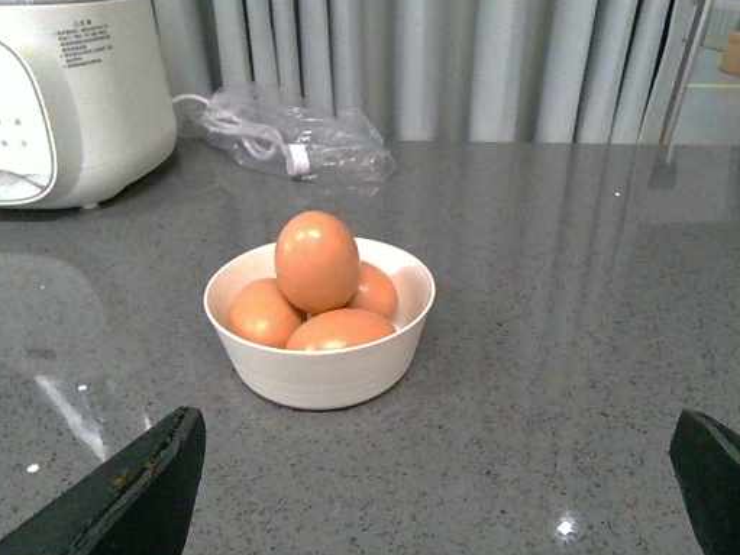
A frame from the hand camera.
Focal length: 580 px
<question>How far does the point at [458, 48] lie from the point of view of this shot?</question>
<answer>68.1 centimeters</answer>
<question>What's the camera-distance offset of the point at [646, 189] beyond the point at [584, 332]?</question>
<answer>21.2 centimeters</answer>
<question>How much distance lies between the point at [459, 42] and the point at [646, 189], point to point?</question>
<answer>27.9 centimeters</answer>
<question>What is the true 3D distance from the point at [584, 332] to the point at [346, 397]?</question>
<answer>15.7 centimeters</answer>
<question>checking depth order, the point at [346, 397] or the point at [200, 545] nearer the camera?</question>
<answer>the point at [200, 545]</answer>
